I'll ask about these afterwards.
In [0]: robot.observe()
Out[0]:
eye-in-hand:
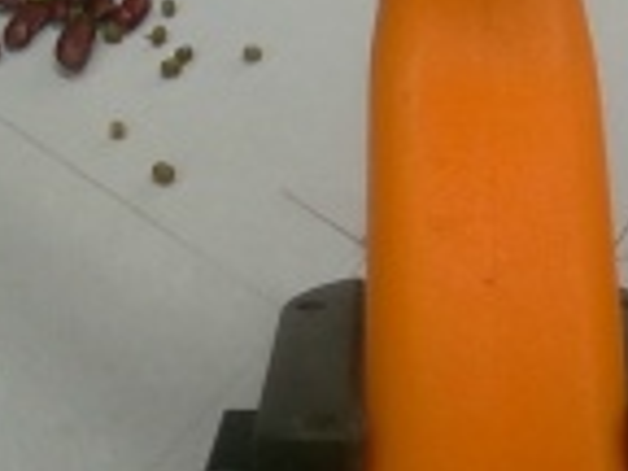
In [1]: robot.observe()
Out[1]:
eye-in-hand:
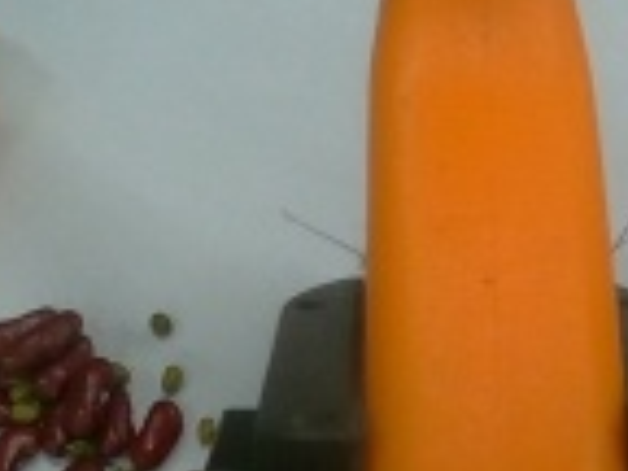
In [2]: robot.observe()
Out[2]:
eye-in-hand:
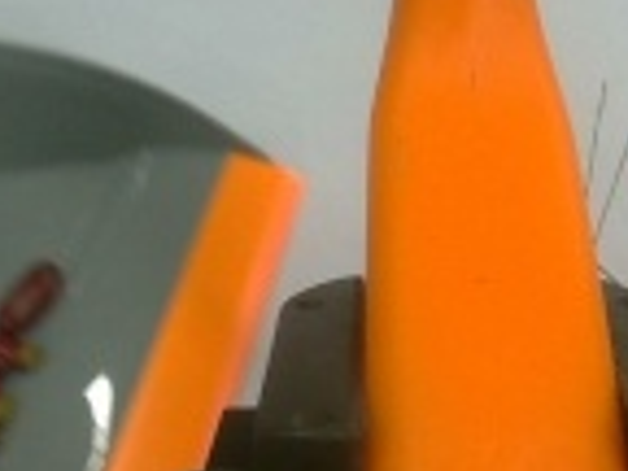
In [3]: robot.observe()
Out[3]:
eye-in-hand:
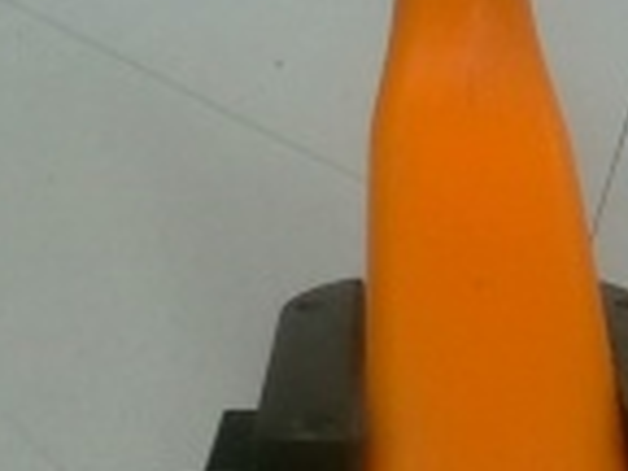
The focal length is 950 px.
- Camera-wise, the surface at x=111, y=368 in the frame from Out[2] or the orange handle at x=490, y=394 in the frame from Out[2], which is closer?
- the orange handle at x=490, y=394 in the frame from Out[2]
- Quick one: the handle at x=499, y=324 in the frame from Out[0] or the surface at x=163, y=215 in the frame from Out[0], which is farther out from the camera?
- the surface at x=163, y=215 in the frame from Out[0]
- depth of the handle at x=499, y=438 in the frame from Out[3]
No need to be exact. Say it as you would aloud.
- seventy-nine millimetres
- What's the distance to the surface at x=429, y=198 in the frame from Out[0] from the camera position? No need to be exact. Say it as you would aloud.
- ninety millimetres
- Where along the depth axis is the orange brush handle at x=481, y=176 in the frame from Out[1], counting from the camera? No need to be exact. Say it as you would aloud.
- ninety-five millimetres
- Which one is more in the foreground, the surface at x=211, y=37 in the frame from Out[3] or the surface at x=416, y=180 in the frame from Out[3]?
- the surface at x=416, y=180 in the frame from Out[3]
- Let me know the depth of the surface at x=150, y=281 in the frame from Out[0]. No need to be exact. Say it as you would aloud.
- two hundred seventeen millimetres
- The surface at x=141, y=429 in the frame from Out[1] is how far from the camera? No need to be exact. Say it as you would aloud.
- one hundred eighty-six millimetres
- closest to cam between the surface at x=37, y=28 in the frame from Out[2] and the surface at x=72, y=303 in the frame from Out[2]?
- the surface at x=72, y=303 in the frame from Out[2]
